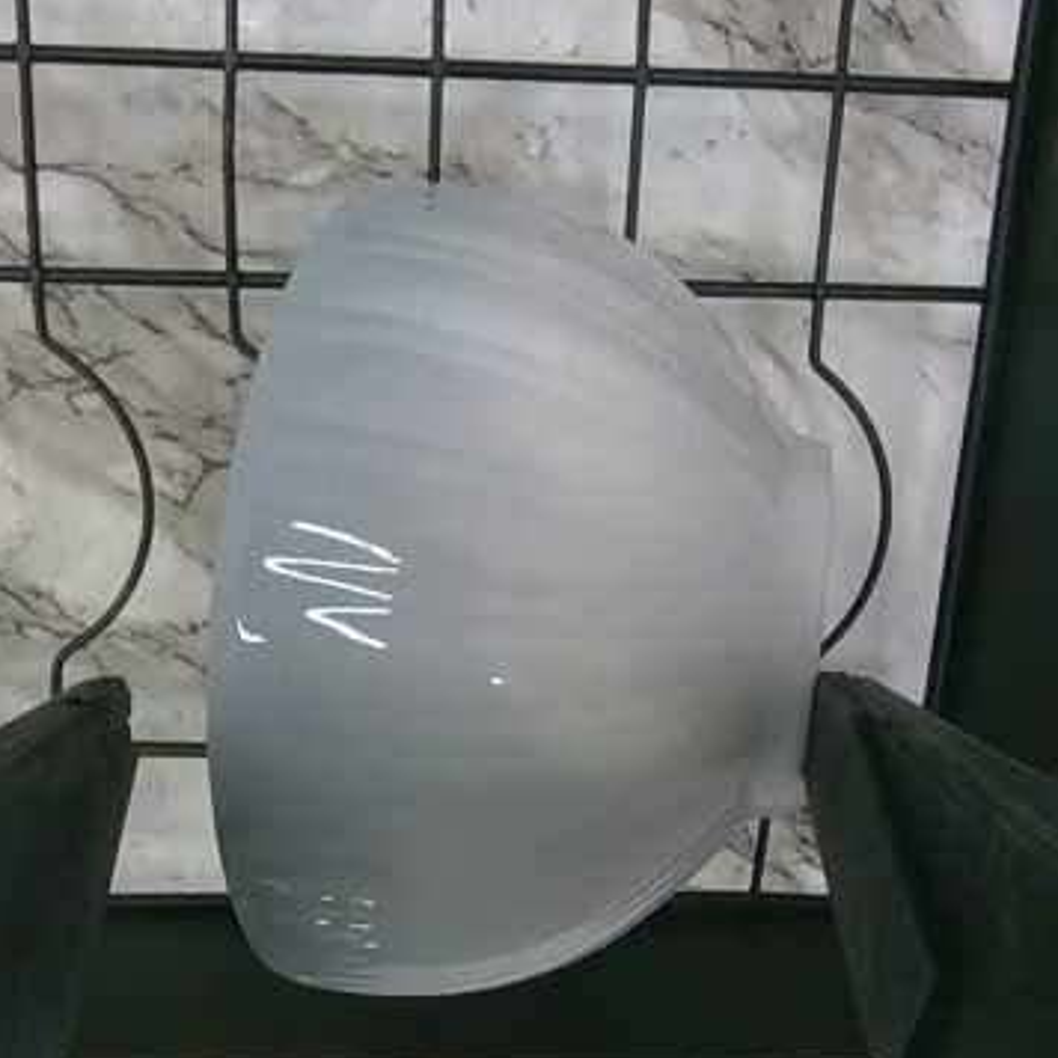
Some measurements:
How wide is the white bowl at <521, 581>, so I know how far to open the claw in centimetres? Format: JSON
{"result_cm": 7.3}
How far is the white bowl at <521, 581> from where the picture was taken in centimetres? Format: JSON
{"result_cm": 13.2}
